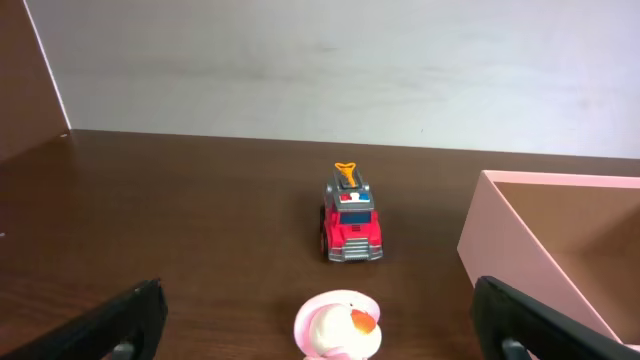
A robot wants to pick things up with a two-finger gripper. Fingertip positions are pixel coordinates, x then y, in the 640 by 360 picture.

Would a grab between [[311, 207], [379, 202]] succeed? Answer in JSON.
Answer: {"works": true}

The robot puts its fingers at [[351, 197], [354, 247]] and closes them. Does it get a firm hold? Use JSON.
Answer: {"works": false, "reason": "finger_hits_object"}

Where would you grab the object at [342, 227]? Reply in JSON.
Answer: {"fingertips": [[309, 213], [383, 204]]}

